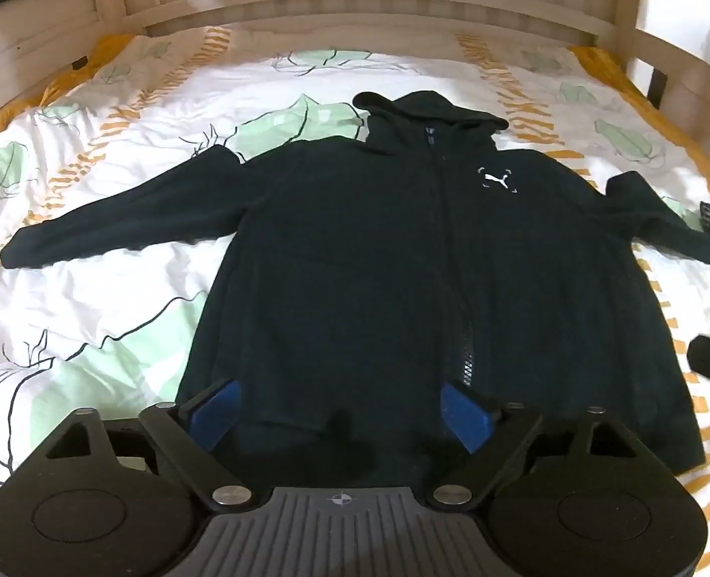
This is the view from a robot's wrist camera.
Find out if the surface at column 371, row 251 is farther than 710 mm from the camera Nope.
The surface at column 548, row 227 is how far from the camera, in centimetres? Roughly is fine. 38 cm.
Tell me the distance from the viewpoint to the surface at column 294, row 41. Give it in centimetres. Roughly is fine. 97 cm.
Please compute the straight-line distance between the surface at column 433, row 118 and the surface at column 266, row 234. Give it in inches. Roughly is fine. 13 in.
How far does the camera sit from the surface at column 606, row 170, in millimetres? 479 mm.
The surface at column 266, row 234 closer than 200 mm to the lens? Nope.
